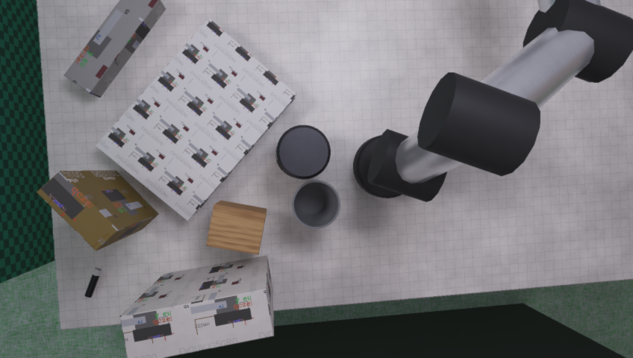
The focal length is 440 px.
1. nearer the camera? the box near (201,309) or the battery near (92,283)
the box
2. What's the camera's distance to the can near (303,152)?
roughly 59.4 centimeters
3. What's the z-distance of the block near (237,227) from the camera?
roughly 61.0 centimeters
